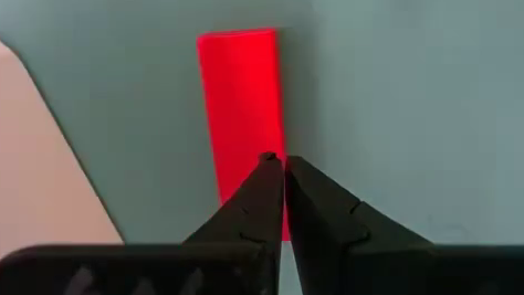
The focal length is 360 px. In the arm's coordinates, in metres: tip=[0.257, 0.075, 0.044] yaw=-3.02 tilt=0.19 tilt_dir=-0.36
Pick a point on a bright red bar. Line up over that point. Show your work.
Bright red bar: pixel (240, 127)
Going straight down, the gripper lands at: (291, 137)
Offset right in the picture ≈ -0.017 m
Offset up in the picture ≈ 0.007 m
Picture right, in the arm's axes = (cos(yaw), sin(yaw)) = (cos(-3.02), sin(-3.02)) = (-0.993, -0.121)
Picture up, in the arm's axes = (-sin(yaw), cos(yaw)) = (0.121, -0.993)
Move = offset right × picture right + offset up × picture up = -0.017 × (-0.993, -0.121) + 0.007 × (0.121, -0.993) = (0.018, -0.005) m
Goal = tip + move = (0.257, 0.075) + (0.018, -0.005) = (0.275, 0.070) m
Length of the move = √(0.018² + (-0.005)²) = 0.019 m
Lined up before the move (within 0.02 m)? 0.019 < 0.02, so yes
